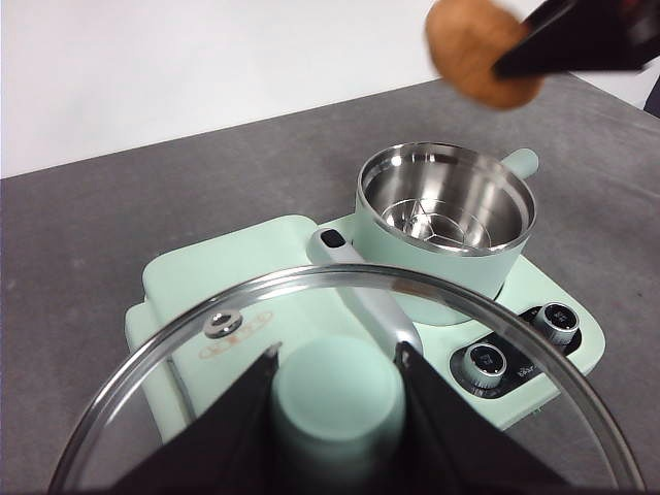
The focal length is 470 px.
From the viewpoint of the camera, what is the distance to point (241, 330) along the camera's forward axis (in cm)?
35.8

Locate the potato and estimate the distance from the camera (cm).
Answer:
(481, 52), 23.5 cm

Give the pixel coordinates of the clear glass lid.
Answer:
(340,284)

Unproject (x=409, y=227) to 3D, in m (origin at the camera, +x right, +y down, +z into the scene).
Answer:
(0.074, -0.021, 0.479)

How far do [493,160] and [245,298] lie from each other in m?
0.363

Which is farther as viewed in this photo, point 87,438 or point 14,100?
point 14,100

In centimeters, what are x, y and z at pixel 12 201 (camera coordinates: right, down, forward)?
(-40.0, -5.7, 58.0)

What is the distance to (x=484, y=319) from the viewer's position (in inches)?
6.65

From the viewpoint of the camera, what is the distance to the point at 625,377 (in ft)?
1.499

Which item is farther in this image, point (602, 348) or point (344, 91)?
point (344, 91)

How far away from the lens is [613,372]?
0.460 meters

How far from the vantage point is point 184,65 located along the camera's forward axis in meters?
0.639

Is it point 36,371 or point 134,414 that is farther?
point 36,371

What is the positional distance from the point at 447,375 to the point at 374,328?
0.258ft

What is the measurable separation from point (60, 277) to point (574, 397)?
511 mm

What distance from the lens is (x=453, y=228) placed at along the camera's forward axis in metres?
0.487

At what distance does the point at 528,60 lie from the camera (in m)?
0.226

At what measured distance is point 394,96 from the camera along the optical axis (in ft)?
2.777

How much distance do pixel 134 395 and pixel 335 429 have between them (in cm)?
9.8
